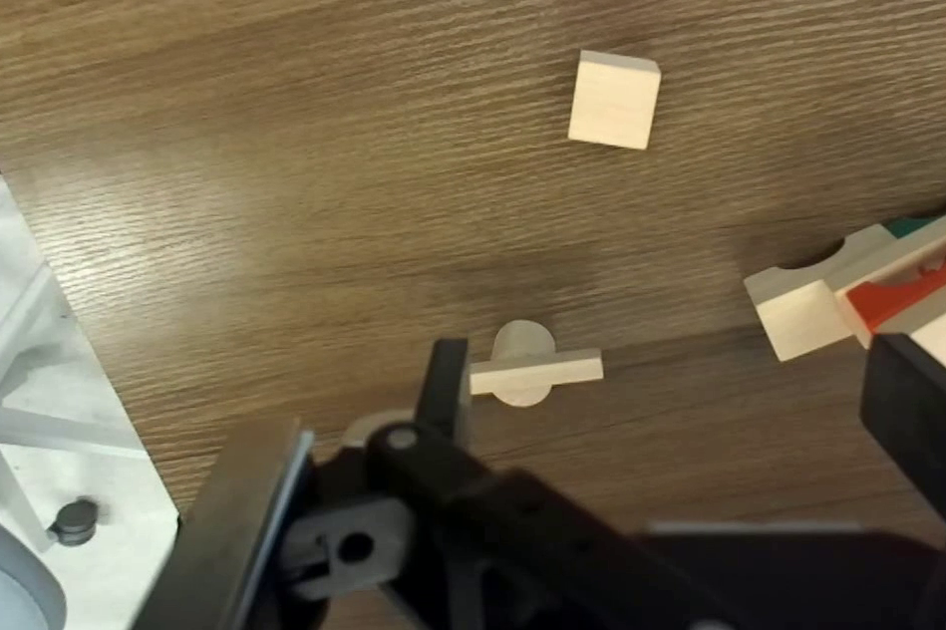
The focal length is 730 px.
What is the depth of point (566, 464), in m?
0.379
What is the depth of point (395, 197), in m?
0.328
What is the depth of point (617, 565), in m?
0.080
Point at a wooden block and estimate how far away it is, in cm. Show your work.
Location: (619, 81)
Endpoints: (608, 144), (621, 56)
Span in pixels = √((621 − 608)² + (144 − 56)²) = 89 px
True span ≈ 3.4 cm
Depth = focal length × true span / span in pixels = 730 × 3.4 / 89 = 27.9 cm
